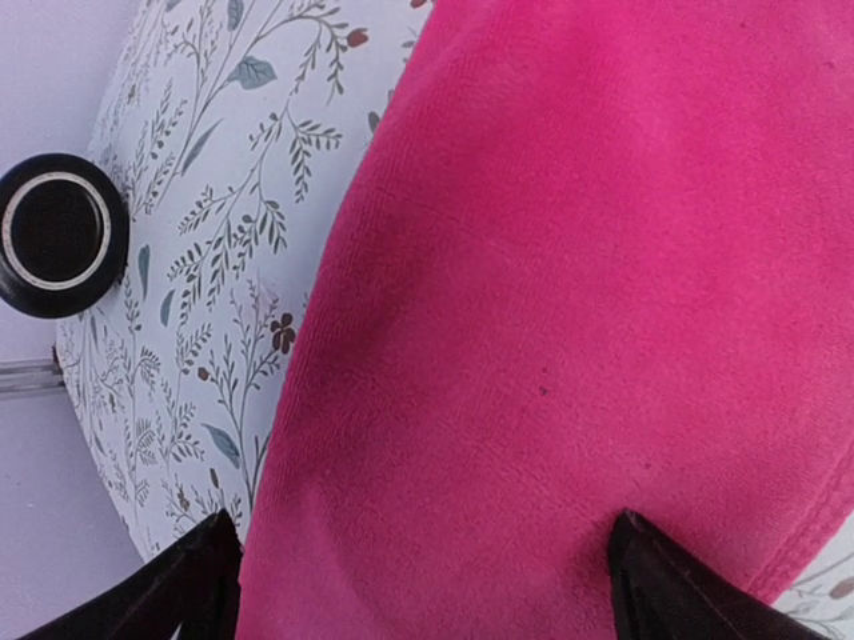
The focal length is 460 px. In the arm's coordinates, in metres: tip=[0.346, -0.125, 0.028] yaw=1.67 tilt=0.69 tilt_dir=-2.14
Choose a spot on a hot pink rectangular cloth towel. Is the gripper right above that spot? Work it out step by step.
Hot pink rectangular cloth towel: at (582, 310)
Going straight down, the gripper lands at: (465, 512)
Error right in the image: about 0.027 m
Error up in the image: about 0.053 m
Image right, in the arm's axes = (cos(yaw), sin(yaw)) = (cos(1.67), sin(1.67)) = (-0.099, 0.995)
Image up, in the arm's axes = (-sin(yaw), cos(yaw)) = (-0.995, -0.099)
Move = error right * image right + error up * image up = 0.027 * (-0.099, 0.995) + 0.053 * (-0.995, -0.099) = (-0.055, 0.022) m
Target = tip + move = (0.346, -0.125) + (-0.055, 0.022) = (0.291, -0.103) m
Length of the move = sqrt((-0.055)^2 + 0.022^2) = 0.059 m
Lined up (within 0.02 m)? 0.059 >= 0.02, so no
